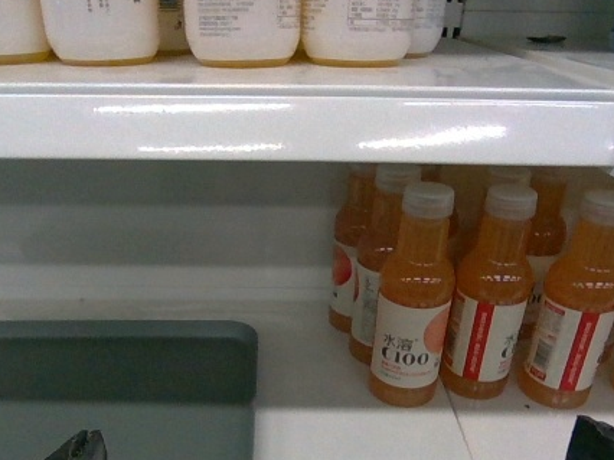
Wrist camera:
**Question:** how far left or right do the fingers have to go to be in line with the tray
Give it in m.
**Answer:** 0.115 m to the left.

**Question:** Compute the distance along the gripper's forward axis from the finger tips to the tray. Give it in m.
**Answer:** 0.317 m.

